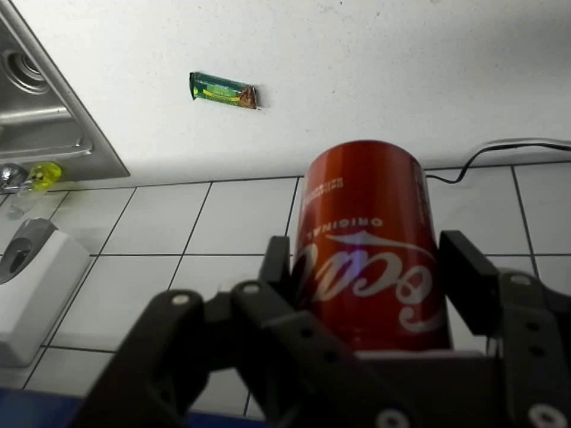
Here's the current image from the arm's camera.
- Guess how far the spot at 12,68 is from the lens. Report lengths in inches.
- Its depth is about 40.1 in.
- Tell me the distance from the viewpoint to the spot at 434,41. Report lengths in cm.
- 64.9 cm or so.
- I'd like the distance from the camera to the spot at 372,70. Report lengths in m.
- I'd say 0.701 m.
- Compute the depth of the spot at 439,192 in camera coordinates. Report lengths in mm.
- 804 mm.
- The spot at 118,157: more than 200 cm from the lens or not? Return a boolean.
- False
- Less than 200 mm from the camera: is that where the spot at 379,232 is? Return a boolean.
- True
